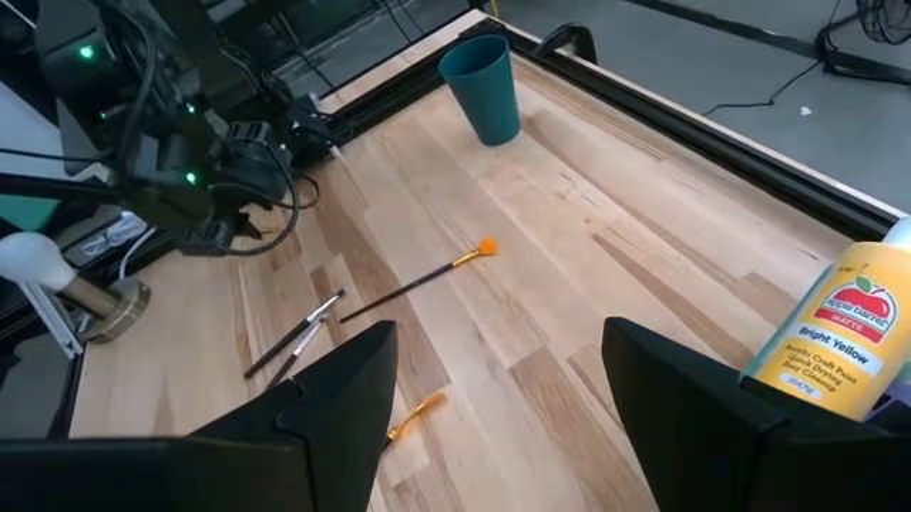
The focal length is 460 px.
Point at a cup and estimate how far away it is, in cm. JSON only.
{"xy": [481, 87], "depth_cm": 50.4}
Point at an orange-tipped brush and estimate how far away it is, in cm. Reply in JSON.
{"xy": [420, 285], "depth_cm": 47.0}
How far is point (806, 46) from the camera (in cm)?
172.0
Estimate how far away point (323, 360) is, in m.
0.081
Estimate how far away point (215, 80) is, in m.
0.572
